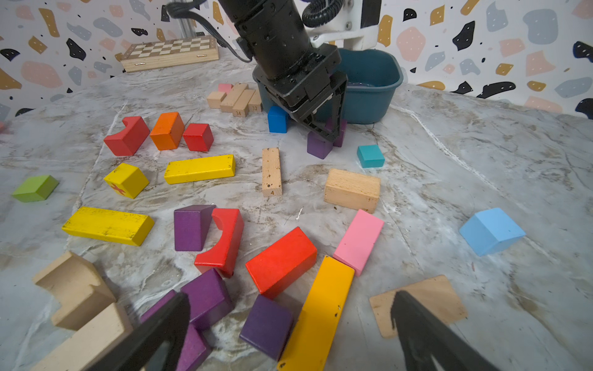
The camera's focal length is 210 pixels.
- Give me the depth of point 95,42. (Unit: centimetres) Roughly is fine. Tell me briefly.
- 54 centimetres, roughly.
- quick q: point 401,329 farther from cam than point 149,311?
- no
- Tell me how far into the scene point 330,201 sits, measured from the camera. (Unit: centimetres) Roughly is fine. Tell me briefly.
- That's 25 centimetres.
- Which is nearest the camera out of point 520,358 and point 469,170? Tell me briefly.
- Pretty sure it's point 520,358.
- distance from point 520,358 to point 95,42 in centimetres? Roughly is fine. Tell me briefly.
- 91 centimetres
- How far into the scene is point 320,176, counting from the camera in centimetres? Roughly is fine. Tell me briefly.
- That's 28 centimetres.
